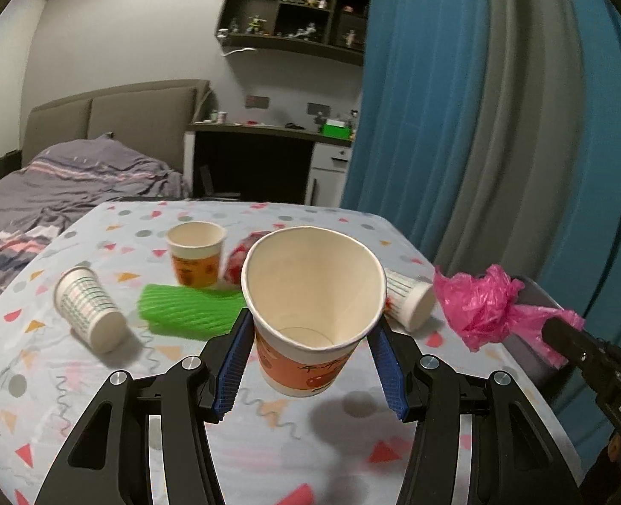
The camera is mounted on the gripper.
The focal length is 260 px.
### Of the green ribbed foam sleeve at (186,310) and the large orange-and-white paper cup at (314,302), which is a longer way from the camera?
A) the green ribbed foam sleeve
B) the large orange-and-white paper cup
A

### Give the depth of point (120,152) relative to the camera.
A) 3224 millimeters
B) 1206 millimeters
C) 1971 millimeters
B

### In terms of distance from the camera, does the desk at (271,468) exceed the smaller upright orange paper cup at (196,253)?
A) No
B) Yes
A

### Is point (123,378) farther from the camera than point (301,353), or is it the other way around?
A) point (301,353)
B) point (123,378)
A

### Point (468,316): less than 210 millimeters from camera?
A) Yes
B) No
A

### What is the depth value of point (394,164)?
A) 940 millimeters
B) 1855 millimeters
A

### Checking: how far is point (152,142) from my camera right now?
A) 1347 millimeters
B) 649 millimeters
A

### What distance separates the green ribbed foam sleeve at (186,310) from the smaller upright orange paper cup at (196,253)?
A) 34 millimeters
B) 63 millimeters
B

